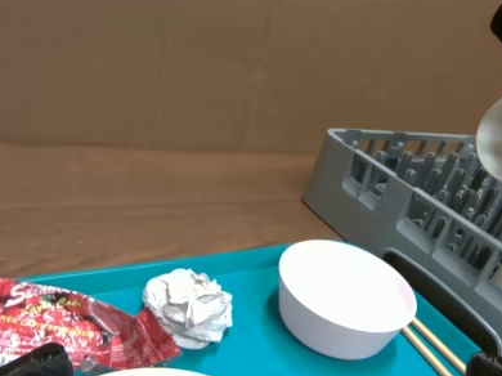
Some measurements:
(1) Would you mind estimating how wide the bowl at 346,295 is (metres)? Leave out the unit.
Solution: 0.117
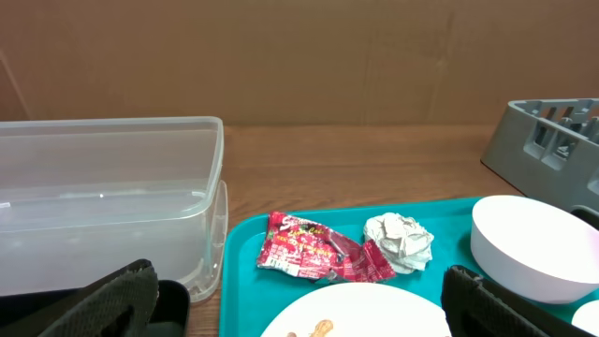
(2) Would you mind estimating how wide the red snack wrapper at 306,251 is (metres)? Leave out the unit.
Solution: 0.050
